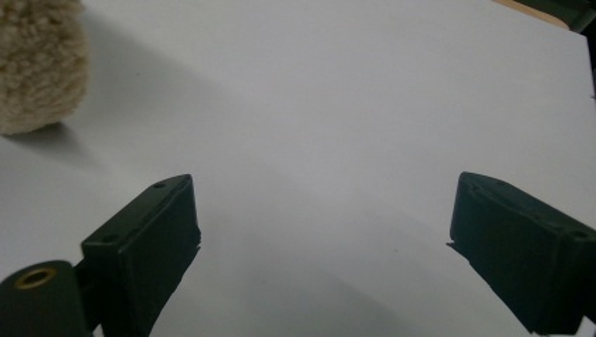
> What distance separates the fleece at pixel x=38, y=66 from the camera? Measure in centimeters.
The depth is 10.1 cm.
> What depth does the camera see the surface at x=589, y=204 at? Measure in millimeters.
About 181 mm.
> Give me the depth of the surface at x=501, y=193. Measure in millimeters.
Roughly 77 mm.
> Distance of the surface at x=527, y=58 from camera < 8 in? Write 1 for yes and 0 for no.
0
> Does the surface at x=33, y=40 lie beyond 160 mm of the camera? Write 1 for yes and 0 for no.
0
